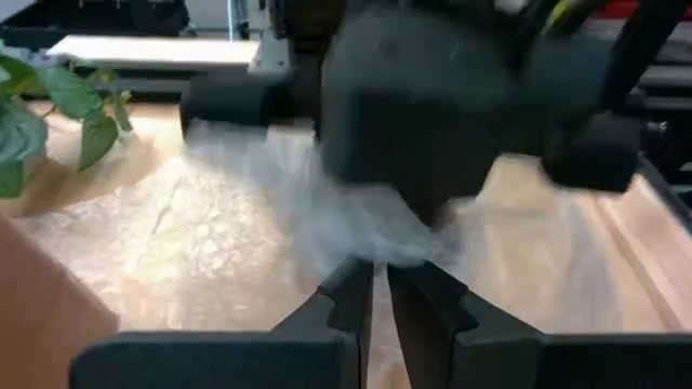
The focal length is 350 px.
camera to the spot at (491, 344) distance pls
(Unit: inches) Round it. 2 in or so.
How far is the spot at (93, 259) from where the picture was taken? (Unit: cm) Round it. It's about 27 cm away.
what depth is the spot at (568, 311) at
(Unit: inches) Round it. Approximately 10 in.
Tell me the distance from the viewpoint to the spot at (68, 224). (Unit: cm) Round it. I'd say 29 cm.
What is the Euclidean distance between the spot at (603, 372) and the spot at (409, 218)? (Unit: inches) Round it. About 3 in apart.
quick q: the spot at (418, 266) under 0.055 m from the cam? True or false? false
